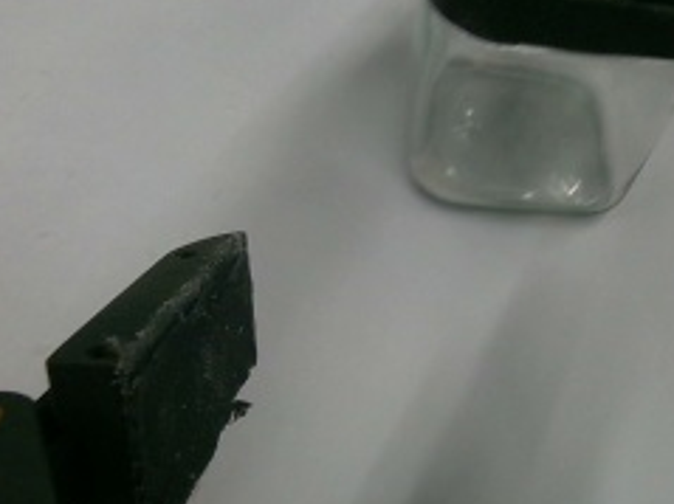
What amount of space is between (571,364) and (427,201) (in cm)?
6.6

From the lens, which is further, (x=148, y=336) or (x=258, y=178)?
(x=258, y=178)

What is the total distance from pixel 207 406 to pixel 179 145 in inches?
5.36

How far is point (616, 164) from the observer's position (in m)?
0.169

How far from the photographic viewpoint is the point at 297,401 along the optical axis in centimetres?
15.8

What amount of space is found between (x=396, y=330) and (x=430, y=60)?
7.3 centimetres

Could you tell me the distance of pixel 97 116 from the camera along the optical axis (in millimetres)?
213

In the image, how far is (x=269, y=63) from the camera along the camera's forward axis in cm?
22.8

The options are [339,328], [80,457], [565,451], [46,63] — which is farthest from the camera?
[46,63]

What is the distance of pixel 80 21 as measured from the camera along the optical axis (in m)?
0.240

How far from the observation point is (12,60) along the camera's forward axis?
0.750 ft

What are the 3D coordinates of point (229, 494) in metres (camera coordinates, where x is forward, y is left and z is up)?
(0.147, 0.024, -0.055)

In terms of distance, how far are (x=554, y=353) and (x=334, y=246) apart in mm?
70

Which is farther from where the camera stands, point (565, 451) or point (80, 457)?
point (565, 451)

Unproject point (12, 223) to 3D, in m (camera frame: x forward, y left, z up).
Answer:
(0.190, 0.091, 0.008)

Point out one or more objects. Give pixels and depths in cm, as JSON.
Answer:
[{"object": "jar", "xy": [562, 71], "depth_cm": 14.0}]

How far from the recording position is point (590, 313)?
168 mm

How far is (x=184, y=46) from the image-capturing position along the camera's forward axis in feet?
0.763
